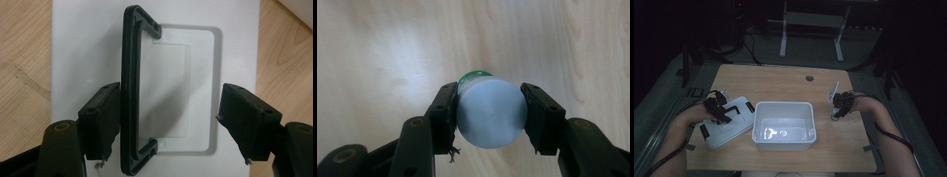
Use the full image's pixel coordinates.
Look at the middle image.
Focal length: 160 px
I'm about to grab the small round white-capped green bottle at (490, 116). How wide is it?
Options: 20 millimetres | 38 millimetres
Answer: 38 millimetres
